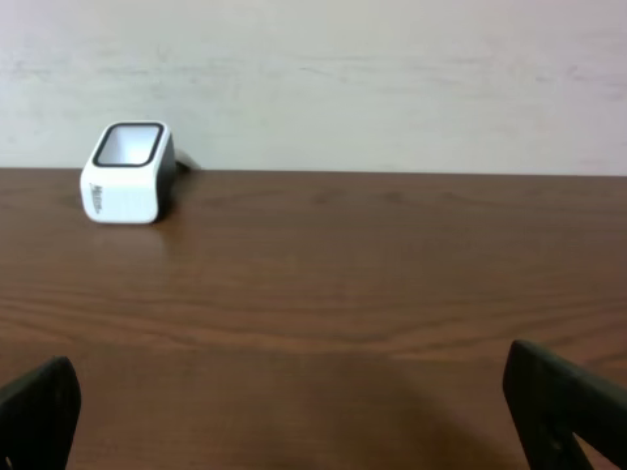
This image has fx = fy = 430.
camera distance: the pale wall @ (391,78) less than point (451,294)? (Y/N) N
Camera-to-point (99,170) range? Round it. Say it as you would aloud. forty-four centimetres
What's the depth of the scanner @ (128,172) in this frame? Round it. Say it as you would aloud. forty-four centimetres
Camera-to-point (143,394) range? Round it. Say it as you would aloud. twenty-eight centimetres
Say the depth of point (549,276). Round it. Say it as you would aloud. forty-one centimetres
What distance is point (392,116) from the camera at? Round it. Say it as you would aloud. fifty-six centimetres
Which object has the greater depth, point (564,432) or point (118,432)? point (118,432)
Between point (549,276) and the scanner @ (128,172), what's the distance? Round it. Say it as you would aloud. forty-three centimetres
